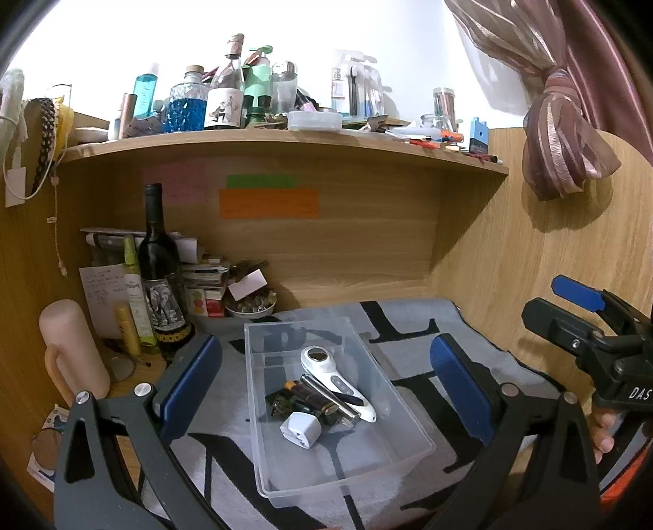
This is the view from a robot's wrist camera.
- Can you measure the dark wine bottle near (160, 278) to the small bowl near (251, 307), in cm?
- 19.3cm
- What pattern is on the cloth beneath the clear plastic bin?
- Black lines on grey
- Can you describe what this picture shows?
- A wooden corner unit holds bottles and toiletries on its upper shelf, with a dark bottle, a pink cylinder and a clear bin of small gadgets below, while black and blue gripper jaws reach in from the edges.
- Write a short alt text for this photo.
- Gripper arms surround a clear plastic bin of small items in a wooden nook with a cluttered shelf.
